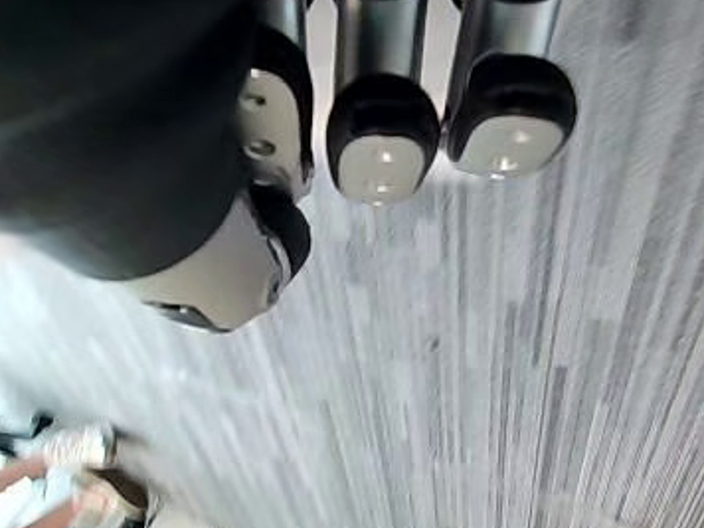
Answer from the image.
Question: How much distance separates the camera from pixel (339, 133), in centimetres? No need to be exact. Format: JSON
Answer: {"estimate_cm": 10}

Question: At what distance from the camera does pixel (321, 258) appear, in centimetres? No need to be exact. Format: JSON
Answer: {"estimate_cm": 85}

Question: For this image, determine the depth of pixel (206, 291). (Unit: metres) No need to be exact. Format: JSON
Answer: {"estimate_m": 0.09}

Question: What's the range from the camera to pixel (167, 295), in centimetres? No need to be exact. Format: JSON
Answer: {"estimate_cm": 9}

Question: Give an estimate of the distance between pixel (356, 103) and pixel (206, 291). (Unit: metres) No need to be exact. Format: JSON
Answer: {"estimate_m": 0.04}

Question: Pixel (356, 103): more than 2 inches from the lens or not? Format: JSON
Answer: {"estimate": true}

